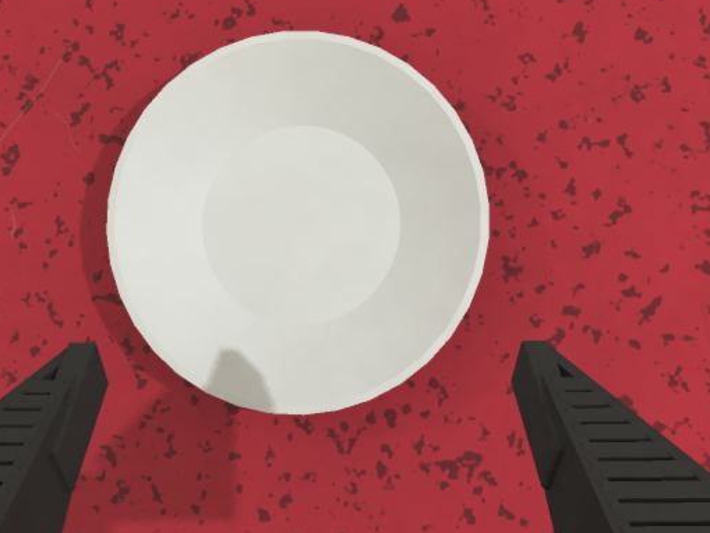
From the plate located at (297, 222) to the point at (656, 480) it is 6.8in.
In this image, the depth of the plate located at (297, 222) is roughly 10.3in.
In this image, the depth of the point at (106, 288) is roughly 10.6in.
